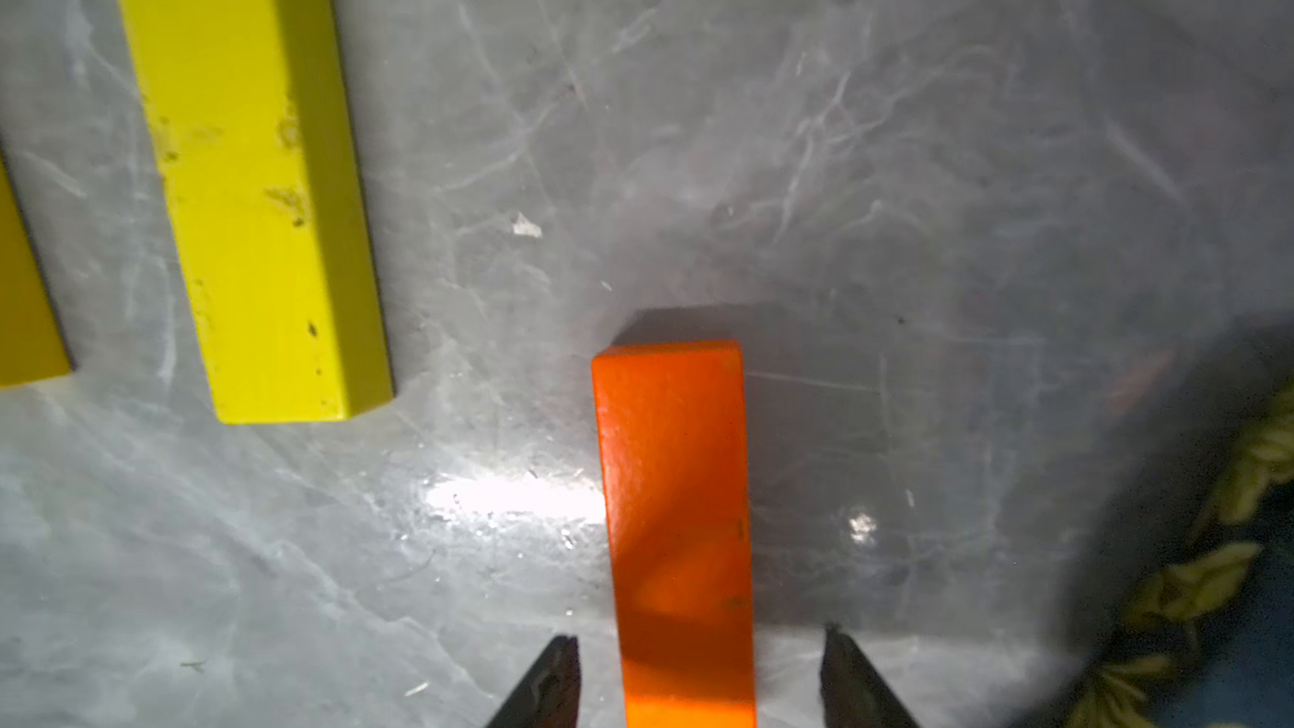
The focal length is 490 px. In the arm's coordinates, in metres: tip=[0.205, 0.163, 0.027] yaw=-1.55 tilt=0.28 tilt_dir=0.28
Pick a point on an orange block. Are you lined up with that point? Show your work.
Orange block: pixel (676, 535)
Going straight down, the gripper lands at: (682, 664)
Offset right in the picture ≈ 0.000 m
Offset up in the picture ≈ 0.026 m
Picture right, in the arm's axes = (cos(yaw), sin(yaw)) = (cos(-1.55), sin(-1.55)) = (0.021, -1.000)
Picture up, in the arm's axes = (-sin(yaw), cos(yaw)) = (1.000, 0.021)
Move = offset right · picture right + offset up · picture up = 0.000 · (0.021, -1.000) + 0.026 · (1.000, 0.021) = (0.026, 0.001) m
Goal = tip + move = (0.205, 0.163) + (0.026, 0.001) = (0.231, 0.164) m
Distance to move = √(0.026² + 0.001²) = 0.026 m
Lined up (within 0.02 m)? 0.026 ≥ 0.02, so no
